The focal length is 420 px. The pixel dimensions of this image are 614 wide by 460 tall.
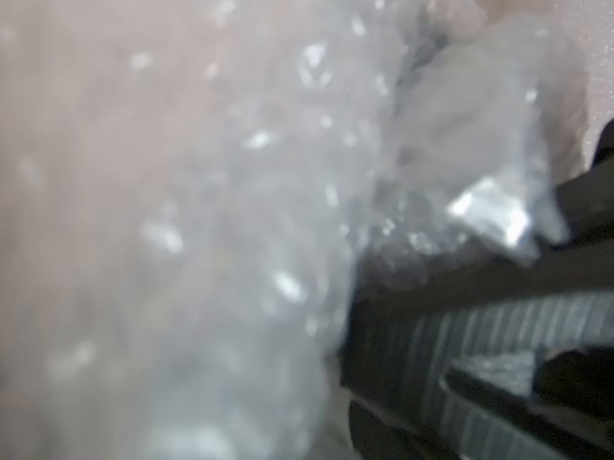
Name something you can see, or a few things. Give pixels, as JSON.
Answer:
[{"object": "bubble wrap", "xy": [166, 172]}]

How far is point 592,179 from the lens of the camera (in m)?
0.090

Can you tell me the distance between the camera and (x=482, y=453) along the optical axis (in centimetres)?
7.7

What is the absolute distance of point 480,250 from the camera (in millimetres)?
80

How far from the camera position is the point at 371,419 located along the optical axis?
101mm

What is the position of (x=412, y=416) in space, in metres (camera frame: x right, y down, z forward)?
(0.015, 0.027, 0.076)

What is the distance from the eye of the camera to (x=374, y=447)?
100mm

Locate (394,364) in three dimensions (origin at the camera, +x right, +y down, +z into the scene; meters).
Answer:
(0.012, 0.019, 0.073)

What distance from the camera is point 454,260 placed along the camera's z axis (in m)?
0.081

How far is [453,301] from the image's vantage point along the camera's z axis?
71 mm

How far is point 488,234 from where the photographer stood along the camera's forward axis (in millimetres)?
79
